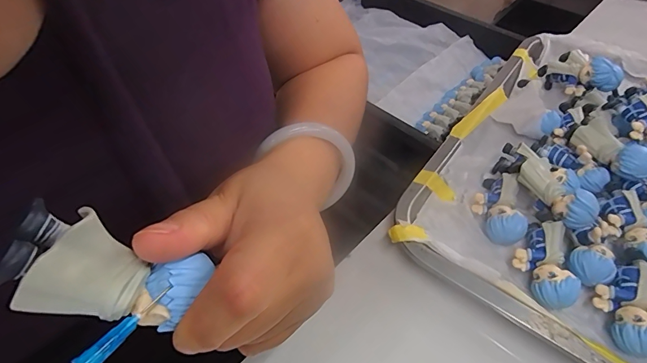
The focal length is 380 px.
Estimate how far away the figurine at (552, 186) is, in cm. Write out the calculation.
Edges: (502, 149), (597, 219)
Actual size ≈ 8.8 cm
Apparent size = √((597 - 502)² + (219 - 149)²) = 118 px
Distance = focal length × actual size / apparent size = 380 × 8.8 / 118 = 28.3 cm
